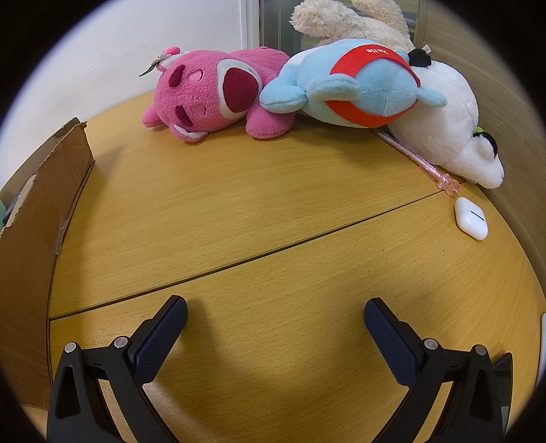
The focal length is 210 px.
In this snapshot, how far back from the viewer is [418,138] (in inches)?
7.15

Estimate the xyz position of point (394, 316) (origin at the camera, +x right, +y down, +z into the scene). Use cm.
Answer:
(5.8, 3.9, 8.3)

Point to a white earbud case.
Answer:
(471, 217)

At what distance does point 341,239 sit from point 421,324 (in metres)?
0.084

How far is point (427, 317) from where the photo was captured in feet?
0.341

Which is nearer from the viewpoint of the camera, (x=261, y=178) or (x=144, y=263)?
(x=144, y=263)

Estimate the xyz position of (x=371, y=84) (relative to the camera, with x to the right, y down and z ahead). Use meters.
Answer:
(0.075, -0.115, 0.116)

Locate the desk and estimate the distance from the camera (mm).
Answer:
(239,210), 157 mm

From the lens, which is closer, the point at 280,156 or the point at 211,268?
the point at 211,268

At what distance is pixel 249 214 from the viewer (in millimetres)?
155

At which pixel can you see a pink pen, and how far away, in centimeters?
(420, 161), 19.7 centimeters

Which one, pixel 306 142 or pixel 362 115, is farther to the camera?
pixel 306 142

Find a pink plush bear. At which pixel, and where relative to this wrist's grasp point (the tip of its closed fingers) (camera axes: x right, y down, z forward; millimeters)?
(211, 91), offset (-65, -186, 45)

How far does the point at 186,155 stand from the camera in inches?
8.18

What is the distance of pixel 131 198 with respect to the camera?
0.170m

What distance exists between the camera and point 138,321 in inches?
4.10

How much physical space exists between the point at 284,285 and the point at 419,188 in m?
0.179

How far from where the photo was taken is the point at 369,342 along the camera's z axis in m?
0.099

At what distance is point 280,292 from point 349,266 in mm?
48

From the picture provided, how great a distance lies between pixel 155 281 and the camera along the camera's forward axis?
12.1 cm

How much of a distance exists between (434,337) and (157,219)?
0.224 metres

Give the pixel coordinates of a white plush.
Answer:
(457, 128)

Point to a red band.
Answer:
(345, 111)
